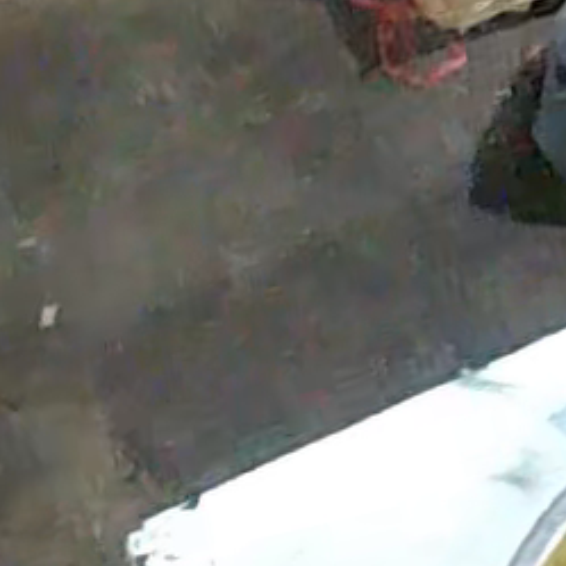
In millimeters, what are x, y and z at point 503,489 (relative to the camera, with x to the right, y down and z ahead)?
(89, 83, 580)

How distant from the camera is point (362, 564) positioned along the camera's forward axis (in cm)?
57.5

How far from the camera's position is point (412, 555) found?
57.6cm

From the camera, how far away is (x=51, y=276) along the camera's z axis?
1610mm

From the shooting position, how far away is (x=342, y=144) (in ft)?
5.479

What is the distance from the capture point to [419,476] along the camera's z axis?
0.582 meters

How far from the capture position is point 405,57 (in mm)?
1660

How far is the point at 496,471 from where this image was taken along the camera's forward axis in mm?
582

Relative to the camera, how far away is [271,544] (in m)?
0.576

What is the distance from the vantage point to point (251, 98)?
5.593 ft

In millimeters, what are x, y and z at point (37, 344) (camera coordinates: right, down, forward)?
(-272, 67, 1587)
